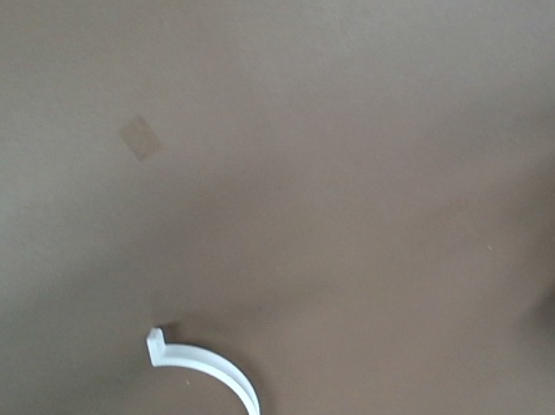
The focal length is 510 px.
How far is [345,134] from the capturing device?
16.53 inches

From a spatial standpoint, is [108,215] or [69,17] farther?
[108,215]

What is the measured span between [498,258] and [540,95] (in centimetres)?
14.6

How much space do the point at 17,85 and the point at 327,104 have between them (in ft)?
0.78

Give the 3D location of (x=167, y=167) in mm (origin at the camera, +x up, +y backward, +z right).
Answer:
(32, -425, -88)

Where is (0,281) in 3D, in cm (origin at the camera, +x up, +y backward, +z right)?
(-6.4, -44.6, -23.2)

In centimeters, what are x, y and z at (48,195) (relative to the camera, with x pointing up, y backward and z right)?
(0.8, -42.9, -18.3)

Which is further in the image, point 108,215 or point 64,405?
point 64,405

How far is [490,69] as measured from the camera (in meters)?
0.41

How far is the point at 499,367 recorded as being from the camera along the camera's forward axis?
46.9 cm

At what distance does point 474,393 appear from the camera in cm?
47.6

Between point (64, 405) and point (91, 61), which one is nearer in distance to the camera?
point (91, 61)

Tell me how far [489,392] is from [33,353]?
43.3 centimetres

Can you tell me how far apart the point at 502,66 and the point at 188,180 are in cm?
27.5

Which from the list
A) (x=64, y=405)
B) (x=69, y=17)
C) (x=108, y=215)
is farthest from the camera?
(x=64, y=405)

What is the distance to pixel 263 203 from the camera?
432mm

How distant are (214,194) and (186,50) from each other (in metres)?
0.11

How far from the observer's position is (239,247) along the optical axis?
0.44 metres

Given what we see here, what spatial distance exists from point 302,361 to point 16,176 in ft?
0.94

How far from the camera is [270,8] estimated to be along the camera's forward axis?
399 mm

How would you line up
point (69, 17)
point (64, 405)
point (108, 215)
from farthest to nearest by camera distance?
1. point (64, 405)
2. point (108, 215)
3. point (69, 17)

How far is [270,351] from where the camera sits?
46.2cm

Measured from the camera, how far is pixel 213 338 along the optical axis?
458 mm
